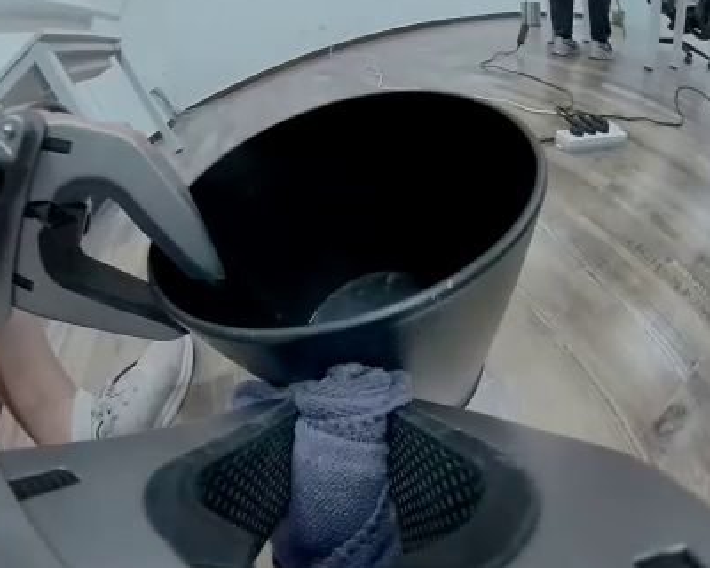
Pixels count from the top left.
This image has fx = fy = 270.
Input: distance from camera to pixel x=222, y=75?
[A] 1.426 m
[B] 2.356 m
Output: [B]
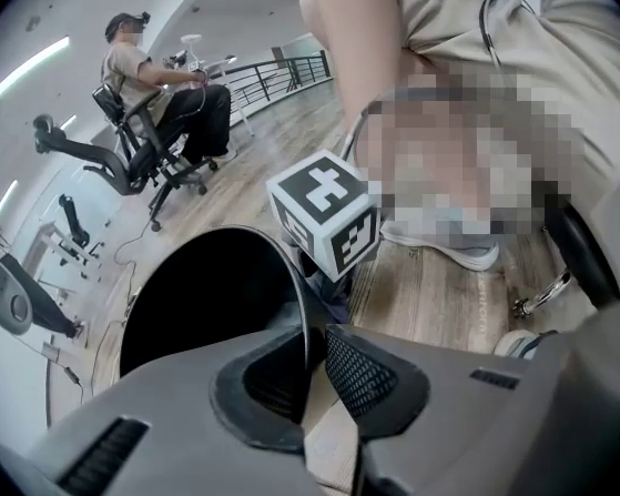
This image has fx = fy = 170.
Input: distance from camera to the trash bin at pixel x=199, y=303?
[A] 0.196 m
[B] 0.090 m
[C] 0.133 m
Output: [A]
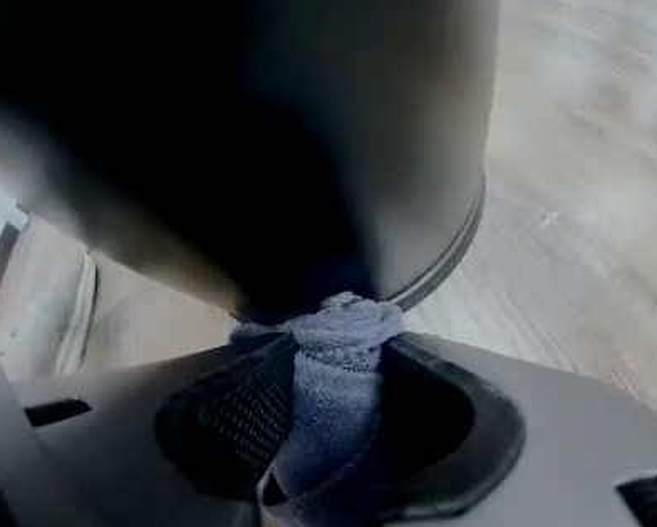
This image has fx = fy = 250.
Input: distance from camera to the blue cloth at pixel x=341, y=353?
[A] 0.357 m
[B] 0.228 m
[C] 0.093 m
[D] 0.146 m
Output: [C]
